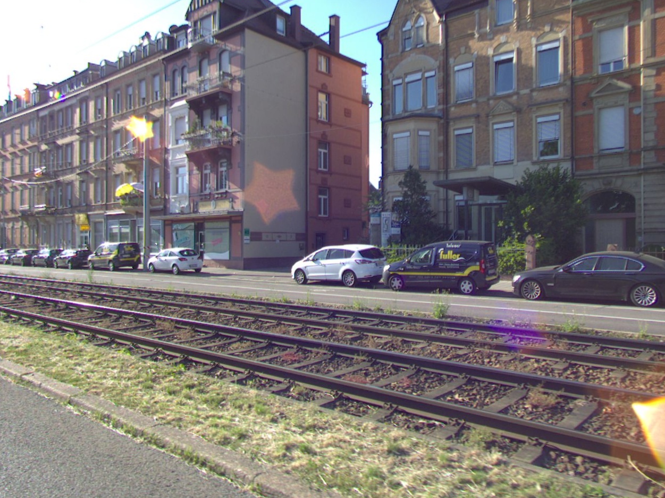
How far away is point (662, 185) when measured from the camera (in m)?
23.4

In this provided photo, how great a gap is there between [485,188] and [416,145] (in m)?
6.43

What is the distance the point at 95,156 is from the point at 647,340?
46713 mm

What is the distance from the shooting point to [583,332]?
29.7 ft

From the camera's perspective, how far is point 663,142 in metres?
23.4

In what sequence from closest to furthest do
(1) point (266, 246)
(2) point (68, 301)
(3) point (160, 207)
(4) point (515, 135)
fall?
(2) point (68, 301) → (4) point (515, 135) → (1) point (266, 246) → (3) point (160, 207)

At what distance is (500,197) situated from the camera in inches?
1095

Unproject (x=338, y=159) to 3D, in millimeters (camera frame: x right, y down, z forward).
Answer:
(449, -6524, 39512)

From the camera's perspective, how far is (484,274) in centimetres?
1808

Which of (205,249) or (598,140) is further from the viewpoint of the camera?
(205,249)

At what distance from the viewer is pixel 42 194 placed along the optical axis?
5374 cm

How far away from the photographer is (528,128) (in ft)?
89.7

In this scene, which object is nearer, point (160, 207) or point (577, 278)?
point (577, 278)

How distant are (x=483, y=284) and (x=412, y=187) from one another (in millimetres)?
10364

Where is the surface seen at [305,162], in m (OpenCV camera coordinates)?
(-1.88, -5.87, 36.95)

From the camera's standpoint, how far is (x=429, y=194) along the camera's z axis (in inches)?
1201

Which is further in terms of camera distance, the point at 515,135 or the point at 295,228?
the point at 295,228

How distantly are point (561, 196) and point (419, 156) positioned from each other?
9126 mm

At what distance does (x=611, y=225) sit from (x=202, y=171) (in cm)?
2503

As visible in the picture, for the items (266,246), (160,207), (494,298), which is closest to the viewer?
(494,298)

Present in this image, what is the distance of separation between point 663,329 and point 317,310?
7116 mm

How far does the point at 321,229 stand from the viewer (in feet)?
125

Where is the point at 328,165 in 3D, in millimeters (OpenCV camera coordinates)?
(-292, -5926, 38724)
